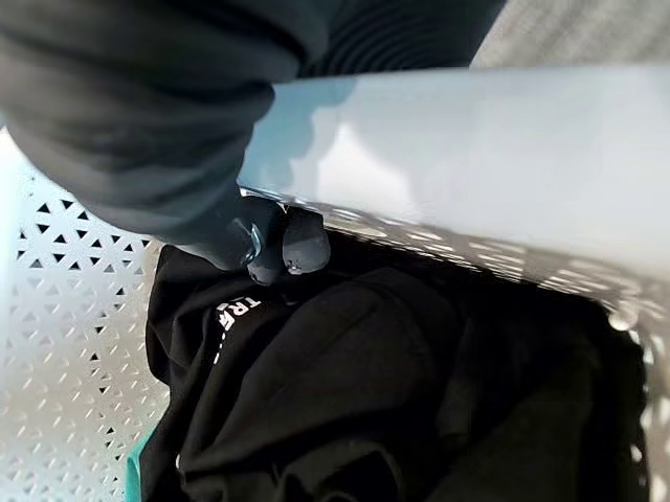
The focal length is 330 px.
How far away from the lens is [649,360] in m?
0.090

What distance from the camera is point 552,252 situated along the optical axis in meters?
0.063

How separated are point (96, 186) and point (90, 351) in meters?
0.215

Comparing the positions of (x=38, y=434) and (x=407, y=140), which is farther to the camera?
(x=38, y=434)

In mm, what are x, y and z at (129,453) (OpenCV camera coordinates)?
(-160, 157, 278)

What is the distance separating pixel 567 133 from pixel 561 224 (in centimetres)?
1.5

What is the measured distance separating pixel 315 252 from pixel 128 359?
0.685ft

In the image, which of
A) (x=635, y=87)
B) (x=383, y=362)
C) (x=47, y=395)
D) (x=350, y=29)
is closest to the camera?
(x=635, y=87)

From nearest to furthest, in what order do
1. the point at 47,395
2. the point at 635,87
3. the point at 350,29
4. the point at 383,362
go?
the point at 635,87 → the point at 350,29 → the point at 383,362 → the point at 47,395

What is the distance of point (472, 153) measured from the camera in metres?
0.060

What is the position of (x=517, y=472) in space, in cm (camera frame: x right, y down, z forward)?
(4.9, 5.1, 8.2)

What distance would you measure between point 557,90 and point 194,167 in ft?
0.201

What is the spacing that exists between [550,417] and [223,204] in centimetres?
10.2

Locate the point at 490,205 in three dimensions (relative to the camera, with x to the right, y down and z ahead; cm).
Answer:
(3.2, -1.1, 6.2)

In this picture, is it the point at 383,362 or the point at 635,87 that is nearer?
the point at 635,87

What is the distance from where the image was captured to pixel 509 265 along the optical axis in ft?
0.332

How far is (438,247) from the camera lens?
0.111 metres

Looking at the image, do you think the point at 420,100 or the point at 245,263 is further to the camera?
the point at 245,263

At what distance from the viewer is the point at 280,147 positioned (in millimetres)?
80

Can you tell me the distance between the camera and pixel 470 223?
0.066 meters

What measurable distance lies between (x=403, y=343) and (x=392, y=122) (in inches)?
2.71

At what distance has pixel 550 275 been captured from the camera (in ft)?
0.307

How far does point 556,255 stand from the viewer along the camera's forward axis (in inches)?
2.58
